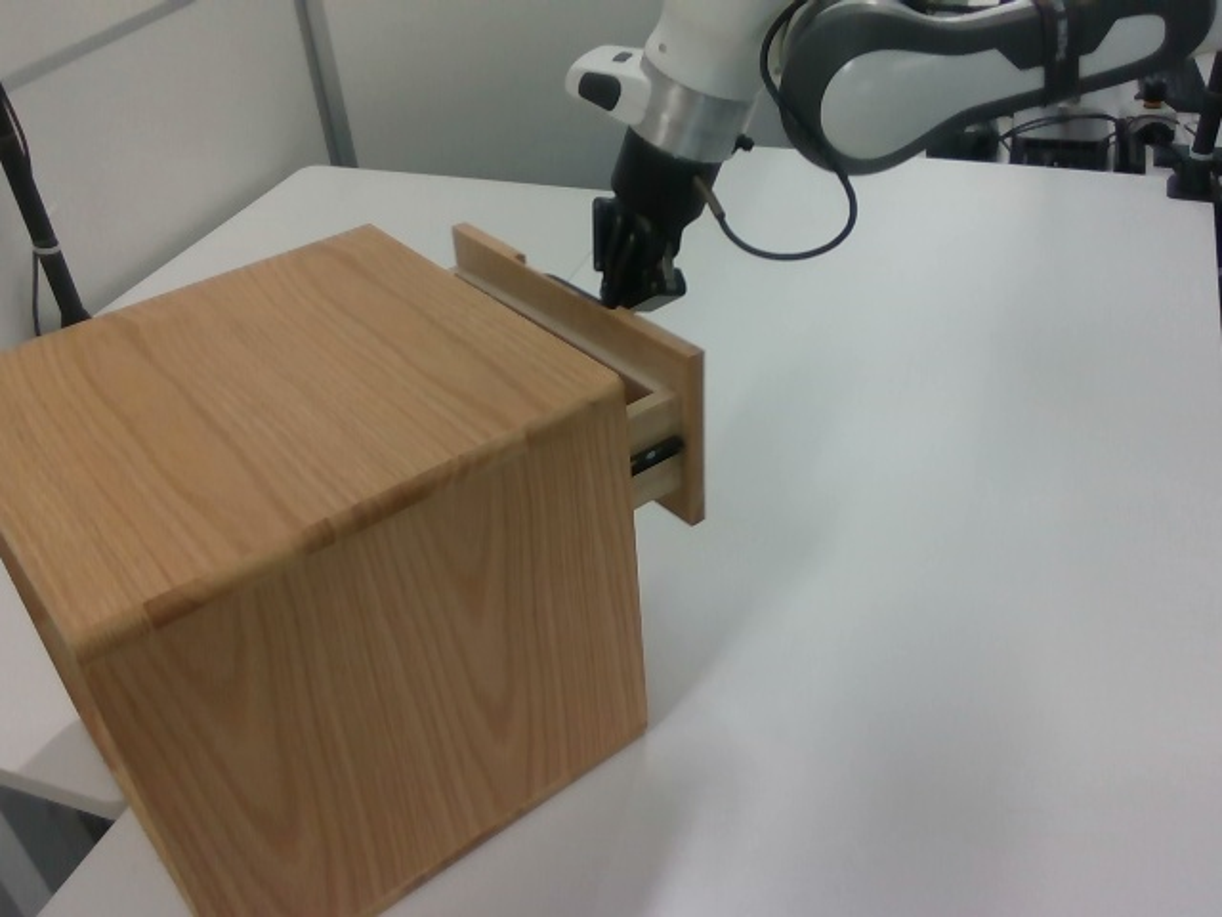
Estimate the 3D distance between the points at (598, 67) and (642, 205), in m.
0.100
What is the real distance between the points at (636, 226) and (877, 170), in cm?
20.9
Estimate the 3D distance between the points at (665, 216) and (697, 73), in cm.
11.0
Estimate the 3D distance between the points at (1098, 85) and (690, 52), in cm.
25.7
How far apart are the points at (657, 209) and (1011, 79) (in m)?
0.258
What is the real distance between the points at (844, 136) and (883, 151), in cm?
2.7
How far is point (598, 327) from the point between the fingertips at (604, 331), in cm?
1.4
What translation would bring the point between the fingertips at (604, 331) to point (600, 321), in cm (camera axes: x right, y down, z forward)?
-0.3, -0.6, -1.7
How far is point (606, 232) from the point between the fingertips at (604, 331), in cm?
8.1
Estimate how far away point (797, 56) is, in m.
0.715
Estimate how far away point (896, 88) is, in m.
0.691
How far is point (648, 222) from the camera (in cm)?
87.3
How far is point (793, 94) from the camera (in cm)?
71.8
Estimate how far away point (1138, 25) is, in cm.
68.9
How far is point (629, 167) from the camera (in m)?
0.844
